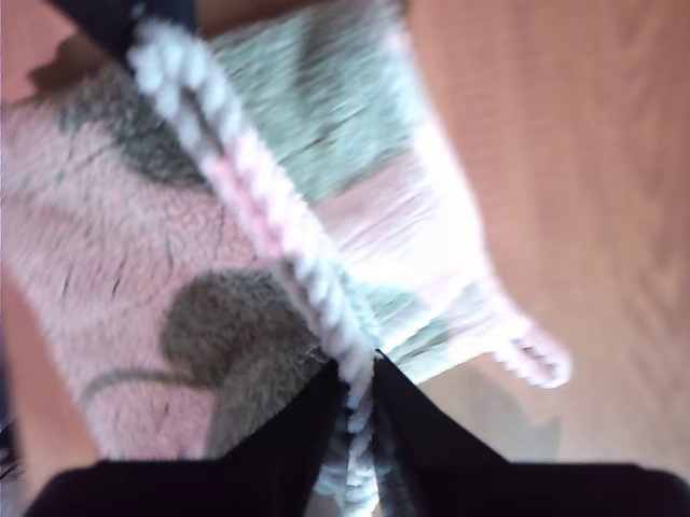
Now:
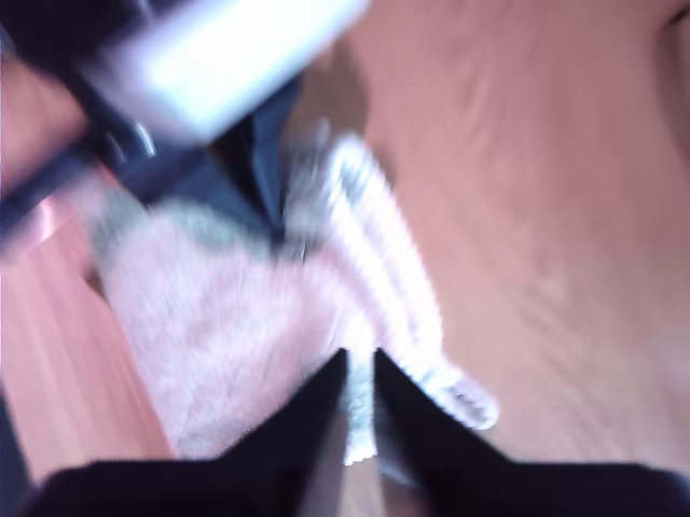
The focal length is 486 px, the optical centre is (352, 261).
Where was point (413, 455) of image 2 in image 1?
on the gripper
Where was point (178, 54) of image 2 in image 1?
out of view
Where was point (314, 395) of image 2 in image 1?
on the gripper
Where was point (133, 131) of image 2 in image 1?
out of view
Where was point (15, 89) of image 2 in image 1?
out of view
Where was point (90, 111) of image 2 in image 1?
moved
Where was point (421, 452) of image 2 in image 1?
on the gripper
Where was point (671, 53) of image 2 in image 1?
out of view
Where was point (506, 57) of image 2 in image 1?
out of view
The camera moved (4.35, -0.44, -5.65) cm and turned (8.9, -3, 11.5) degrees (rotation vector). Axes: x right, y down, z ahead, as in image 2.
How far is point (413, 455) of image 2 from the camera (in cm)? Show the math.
Same point in image 1: it moves with the camera, so can't triangulate
Estimated depth ≈ 8.0 cm
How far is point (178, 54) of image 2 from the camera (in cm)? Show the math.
Same point in image 1: out of view, so can't triangulate
Estimated depth ≈ 9.0 cm
